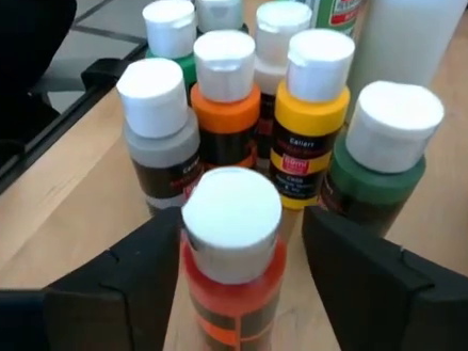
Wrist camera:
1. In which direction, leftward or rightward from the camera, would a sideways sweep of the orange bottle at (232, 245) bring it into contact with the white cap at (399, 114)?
Rightward.
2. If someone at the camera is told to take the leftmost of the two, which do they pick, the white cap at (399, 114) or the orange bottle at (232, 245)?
The orange bottle.
